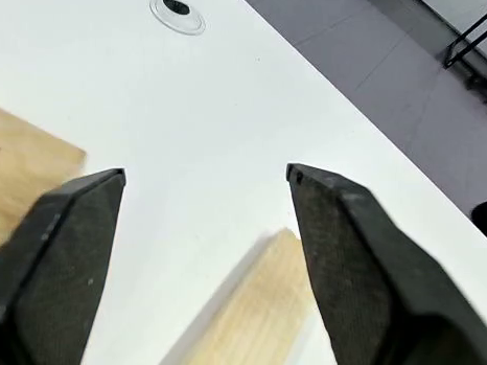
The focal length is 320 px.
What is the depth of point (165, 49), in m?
0.289
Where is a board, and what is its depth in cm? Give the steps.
Pixel: (254, 331)
Edge pixels: (233, 293), (295, 337)
Size in the image = √((295 - 233)² + (337 - 293)²) = 76 px
Real size ≈ 3.7 cm
Distance = focal length × real size / size in the image = 320 × 3.7 / 76 = 15.6 cm
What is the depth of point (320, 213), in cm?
7.8
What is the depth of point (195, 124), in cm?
25.4
